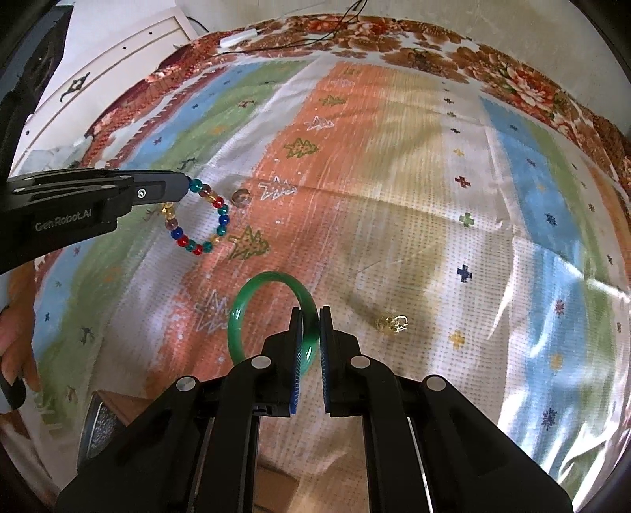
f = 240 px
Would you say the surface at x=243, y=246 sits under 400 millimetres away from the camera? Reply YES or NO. YES
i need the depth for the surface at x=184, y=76 488 millimetres
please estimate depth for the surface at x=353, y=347 91 millimetres
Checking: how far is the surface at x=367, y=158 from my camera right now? 249 millimetres
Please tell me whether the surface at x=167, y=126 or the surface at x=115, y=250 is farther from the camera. the surface at x=167, y=126
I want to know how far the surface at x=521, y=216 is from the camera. 197 millimetres
